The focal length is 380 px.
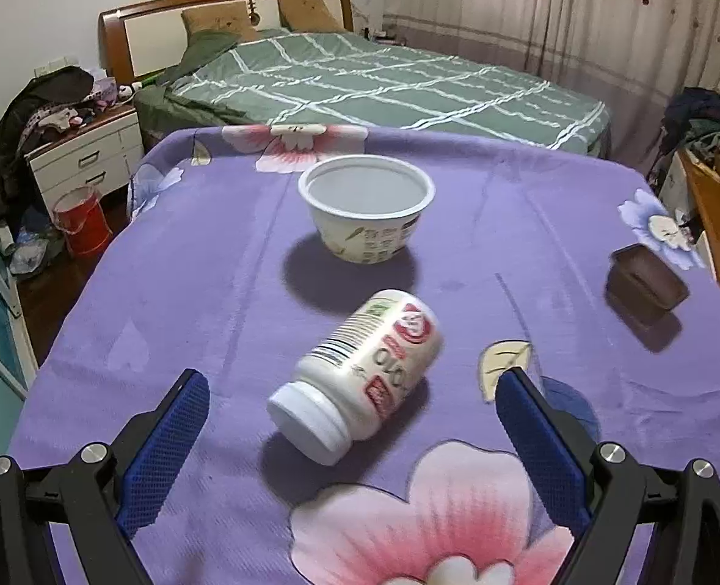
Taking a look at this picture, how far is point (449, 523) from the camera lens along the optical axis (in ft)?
0.475

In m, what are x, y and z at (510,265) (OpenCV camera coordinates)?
(0.117, -0.020, 0.277)

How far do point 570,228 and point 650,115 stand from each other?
2.712 meters

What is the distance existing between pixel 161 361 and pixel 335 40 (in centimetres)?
242.8

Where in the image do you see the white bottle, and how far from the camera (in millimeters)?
(360,375), 152 millimeters

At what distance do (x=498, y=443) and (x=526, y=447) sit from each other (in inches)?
3.80

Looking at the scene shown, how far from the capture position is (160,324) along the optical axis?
217 mm

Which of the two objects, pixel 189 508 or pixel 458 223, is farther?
pixel 458 223

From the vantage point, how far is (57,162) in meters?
1.163

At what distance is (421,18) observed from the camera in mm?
2584

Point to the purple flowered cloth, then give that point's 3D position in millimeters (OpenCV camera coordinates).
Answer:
(205, 299), at (-103, 5, 236)

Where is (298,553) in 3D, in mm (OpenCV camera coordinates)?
(-25, 112, 131)

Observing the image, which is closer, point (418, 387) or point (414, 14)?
point (418, 387)

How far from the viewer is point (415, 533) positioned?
0.464ft

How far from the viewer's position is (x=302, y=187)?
244 mm

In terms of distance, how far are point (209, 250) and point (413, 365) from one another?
18.7cm

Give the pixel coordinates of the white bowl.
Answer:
[368,208]

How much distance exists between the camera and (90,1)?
3.586 ft

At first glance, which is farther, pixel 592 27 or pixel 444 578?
pixel 592 27

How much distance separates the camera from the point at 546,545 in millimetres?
133
